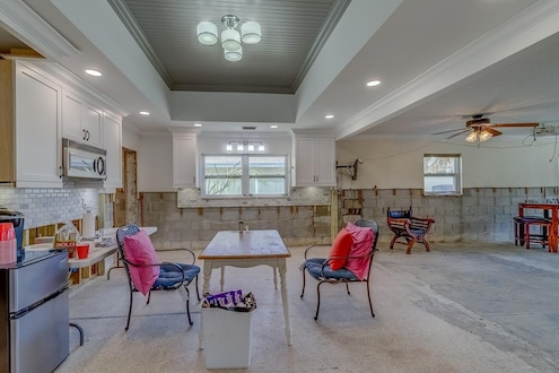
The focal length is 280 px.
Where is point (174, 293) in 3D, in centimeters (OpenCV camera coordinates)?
(-135, 135, 349)

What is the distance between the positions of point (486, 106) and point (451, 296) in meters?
2.93

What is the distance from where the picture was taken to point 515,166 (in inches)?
282

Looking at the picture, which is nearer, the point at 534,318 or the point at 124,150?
the point at 534,318

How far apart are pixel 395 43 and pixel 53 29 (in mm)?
2544

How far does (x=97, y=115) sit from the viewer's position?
3.31 meters

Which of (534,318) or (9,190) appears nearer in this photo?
(9,190)

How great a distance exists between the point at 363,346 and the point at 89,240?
2930 mm

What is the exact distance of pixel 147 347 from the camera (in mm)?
2294

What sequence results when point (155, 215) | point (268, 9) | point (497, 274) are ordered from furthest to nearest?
point (155, 215) → point (497, 274) → point (268, 9)

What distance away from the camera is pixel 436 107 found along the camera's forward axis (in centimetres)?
445

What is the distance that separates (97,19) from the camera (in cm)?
217

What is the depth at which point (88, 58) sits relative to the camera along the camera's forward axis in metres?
2.36

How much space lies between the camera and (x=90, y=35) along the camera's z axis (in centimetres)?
207

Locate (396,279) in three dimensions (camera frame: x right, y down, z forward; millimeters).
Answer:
(1655, 1334, 4156)

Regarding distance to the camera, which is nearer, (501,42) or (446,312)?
(501,42)

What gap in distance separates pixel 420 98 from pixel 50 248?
395 centimetres

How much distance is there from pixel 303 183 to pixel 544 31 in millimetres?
4030

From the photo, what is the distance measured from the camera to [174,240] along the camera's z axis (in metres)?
5.67

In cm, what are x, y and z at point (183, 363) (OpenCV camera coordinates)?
(-74, 135, 211)

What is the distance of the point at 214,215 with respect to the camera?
19.1ft

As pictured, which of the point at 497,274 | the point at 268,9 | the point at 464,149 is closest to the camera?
the point at 268,9

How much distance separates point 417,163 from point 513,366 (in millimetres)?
5198
